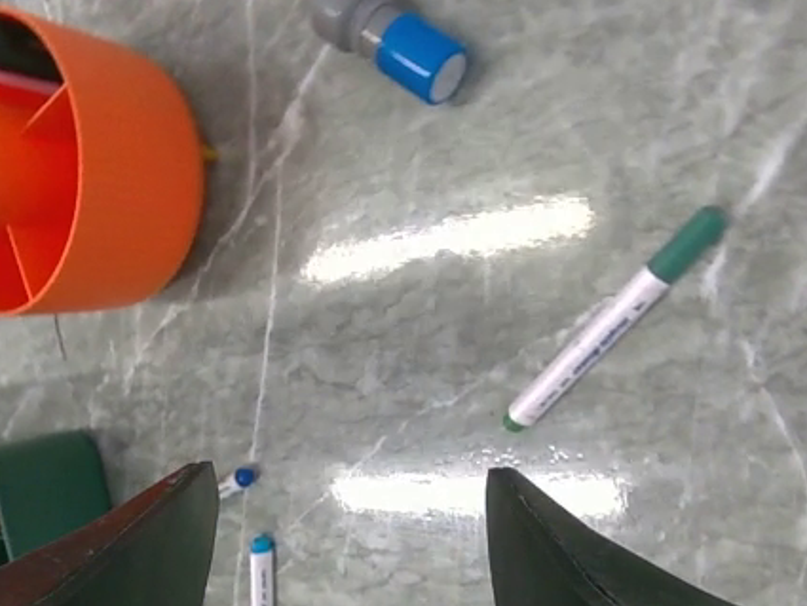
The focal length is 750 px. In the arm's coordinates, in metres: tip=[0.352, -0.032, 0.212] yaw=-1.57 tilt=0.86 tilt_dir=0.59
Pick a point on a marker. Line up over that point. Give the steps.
Marker: pixel (703, 230)
Spot straight below the gripper: (625, 355)
Gap right in the picture ~ 0.028 m
Gap up in the picture ~ 0.051 m
Picture right, in the arm's axes = (cos(yaw), sin(yaw)) = (cos(-1.57), sin(-1.57)) = (0.001, -1.000)
Picture up, in the arm's axes = (-sin(yaw), cos(yaw)) = (1.000, 0.001)
Move = gap right * picture right + gap up * picture up = 0.028 * (0.001, -1.000) + 0.051 * (1.000, 0.001) = (0.051, -0.028) m
Goal = tip + move = (0.352, -0.032) + (0.051, -0.028) = (0.403, -0.060) m
Length of the move = sqrt(0.051**2 + (-0.028)**2) = 0.058 m
Lined up before the move (within 0.02 m)? 0.058 >= 0.02, so no
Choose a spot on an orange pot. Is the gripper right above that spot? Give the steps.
Orange pot: pixel (61, 202)
Spot straight below the gripper: (625, 355)
Gap right in the picture ~ -0.261 m
Gap up in the picture ~ 0.066 m
Picture right, in the arm's axes = (cos(yaw), sin(yaw)) = (cos(-1.57), sin(-1.57)) = (0.001, -1.000)
Picture up, in the arm's axes = (-sin(yaw), cos(yaw)) = (1.000, 0.001)
Move = gap right * picture right + gap up * picture up = -0.261 * (0.001, -1.000) + 0.066 * (1.000, 0.001) = (0.066, 0.261) m
Goal = tip + move = (0.352, -0.032) + (0.066, 0.261) = (0.418, 0.229) m
Length of the move = sqrt(0.066**2 + 0.261**2) = 0.269 m
Lined up (within 0.02 m)? 0.269 >= 0.02, so no
